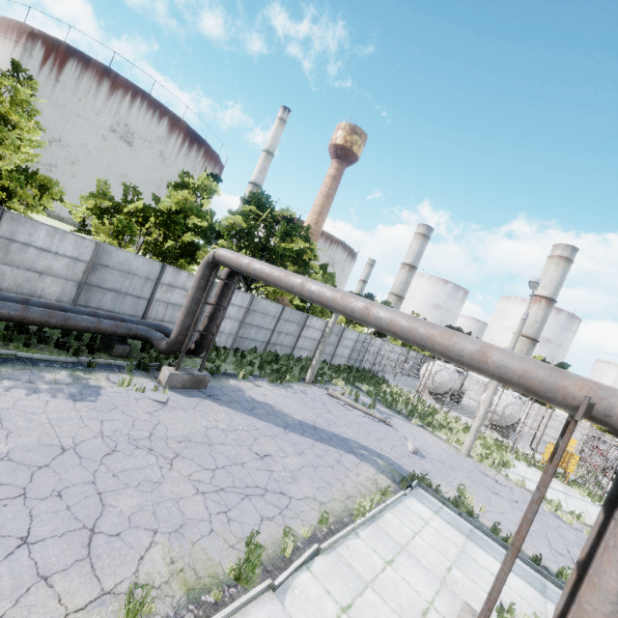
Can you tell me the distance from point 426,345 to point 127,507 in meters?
6.39

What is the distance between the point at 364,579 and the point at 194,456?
4.75 meters

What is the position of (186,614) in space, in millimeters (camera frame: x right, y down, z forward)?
(-1765, 4416, 4465)

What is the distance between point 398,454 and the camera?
13805 mm

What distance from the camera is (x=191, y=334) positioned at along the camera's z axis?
11.3 metres

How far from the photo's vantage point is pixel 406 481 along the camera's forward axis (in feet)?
36.1

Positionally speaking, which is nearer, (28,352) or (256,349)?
(28,352)

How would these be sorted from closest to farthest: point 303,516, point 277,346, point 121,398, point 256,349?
1. point 303,516
2. point 121,398
3. point 256,349
4. point 277,346

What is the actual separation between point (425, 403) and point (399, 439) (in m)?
12.9

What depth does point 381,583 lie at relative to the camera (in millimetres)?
6426

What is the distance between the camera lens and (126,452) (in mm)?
7133

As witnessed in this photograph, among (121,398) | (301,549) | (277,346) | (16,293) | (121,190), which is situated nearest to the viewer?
(301,549)

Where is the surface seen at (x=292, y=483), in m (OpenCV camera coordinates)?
(-0.47, 4.82, 8.54)

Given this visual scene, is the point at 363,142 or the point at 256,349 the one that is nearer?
the point at 256,349

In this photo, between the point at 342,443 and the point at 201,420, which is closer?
the point at 201,420

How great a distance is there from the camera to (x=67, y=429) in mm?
7078

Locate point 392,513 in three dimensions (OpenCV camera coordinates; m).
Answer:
(2.46, 6.02, 9.10)

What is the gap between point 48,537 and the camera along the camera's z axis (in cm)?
472

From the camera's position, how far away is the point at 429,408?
86.5 ft

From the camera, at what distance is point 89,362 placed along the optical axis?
33.2ft

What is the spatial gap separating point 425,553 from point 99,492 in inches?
305

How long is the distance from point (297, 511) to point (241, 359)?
418 inches

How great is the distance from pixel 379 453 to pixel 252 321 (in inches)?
433
